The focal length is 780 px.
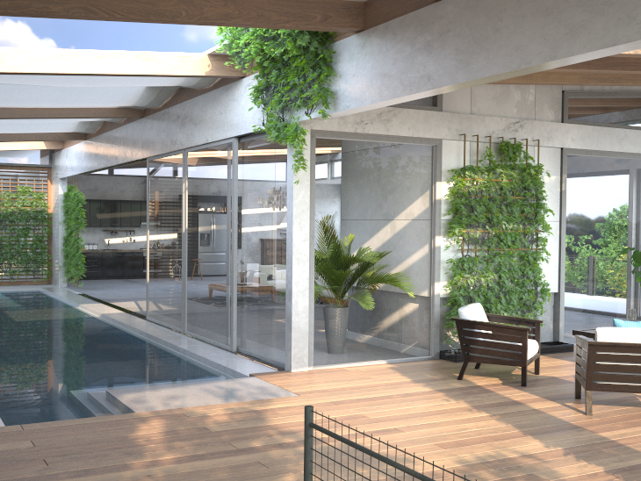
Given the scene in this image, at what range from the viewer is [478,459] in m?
5.43

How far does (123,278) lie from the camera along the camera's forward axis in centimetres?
2227

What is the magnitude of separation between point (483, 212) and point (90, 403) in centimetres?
513

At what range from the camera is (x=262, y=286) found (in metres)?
9.32

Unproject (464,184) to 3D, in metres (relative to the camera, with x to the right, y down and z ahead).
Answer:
(1.71, -0.66, 9.37)

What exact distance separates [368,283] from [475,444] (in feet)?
11.2

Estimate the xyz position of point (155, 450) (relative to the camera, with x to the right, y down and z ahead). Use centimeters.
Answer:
(-116, 149, 545)

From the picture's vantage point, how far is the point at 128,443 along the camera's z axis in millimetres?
5602

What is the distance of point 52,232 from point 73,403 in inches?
545

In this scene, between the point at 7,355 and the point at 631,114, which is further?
the point at 631,114

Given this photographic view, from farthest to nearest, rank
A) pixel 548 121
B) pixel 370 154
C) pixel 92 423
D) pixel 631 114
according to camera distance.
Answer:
pixel 631 114 > pixel 548 121 > pixel 370 154 > pixel 92 423

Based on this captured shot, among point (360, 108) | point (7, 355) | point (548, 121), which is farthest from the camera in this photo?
point (548, 121)

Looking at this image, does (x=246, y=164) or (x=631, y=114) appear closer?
(x=246, y=164)

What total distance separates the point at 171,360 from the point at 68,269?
34.6ft

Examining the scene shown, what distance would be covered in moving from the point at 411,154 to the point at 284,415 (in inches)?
155

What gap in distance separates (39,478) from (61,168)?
1528 cm

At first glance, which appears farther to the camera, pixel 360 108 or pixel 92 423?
pixel 360 108

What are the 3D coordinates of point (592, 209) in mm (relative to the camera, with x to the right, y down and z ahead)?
(3689, -423, 10802)

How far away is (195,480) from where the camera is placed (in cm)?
483

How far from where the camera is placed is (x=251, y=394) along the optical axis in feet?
24.1

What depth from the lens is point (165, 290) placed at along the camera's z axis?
1217cm

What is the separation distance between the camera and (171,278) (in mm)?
11914

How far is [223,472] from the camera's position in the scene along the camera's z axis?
5003mm
